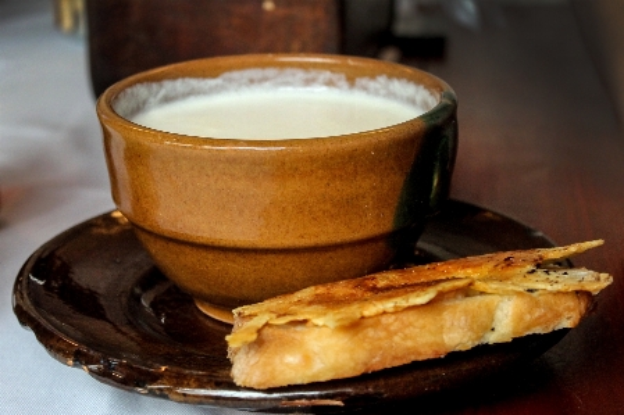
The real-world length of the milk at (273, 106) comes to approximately 0.116 m.
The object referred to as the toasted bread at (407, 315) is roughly 0.109 m long.
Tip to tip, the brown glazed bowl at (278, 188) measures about 0.104 m.
